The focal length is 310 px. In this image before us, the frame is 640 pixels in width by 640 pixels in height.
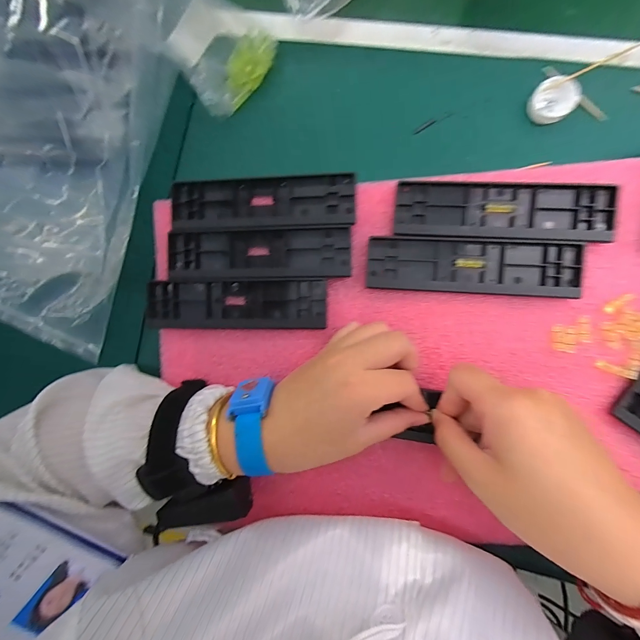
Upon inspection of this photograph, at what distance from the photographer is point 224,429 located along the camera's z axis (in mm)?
220

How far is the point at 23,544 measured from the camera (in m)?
0.205

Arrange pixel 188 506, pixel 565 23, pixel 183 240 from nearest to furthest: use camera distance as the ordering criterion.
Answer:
pixel 188 506
pixel 183 240
pixel 565 23

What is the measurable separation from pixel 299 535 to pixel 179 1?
1.429 feet

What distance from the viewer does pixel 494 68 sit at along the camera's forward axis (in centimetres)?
26.5

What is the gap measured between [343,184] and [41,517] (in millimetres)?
334

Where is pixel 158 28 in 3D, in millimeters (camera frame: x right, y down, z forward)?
(-137, -247, 266)

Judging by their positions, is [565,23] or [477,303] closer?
[477,303]

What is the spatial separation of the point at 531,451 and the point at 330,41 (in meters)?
0.353

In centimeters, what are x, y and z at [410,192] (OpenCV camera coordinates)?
(7.2, -10.1, 25.0)

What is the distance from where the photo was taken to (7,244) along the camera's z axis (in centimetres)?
27.8

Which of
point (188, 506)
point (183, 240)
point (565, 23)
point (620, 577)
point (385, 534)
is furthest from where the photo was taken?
point (565, 23)

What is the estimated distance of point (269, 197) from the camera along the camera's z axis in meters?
0.266

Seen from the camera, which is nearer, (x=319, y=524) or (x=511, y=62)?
(x=319, y=524)

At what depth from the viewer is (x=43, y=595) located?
192 millimetres

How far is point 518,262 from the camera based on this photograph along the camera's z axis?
0.798 feet

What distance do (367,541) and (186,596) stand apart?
117 mm

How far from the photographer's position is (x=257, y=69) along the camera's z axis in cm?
28.5

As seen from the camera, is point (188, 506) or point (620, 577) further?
point (188, 506)

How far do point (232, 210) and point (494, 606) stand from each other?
33.2 centimetres

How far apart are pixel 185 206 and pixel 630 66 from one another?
1.254 feet

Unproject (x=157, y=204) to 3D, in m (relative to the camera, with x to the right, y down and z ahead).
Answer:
(-0.146, -0.104, 0.283)

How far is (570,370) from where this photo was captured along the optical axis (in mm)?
242
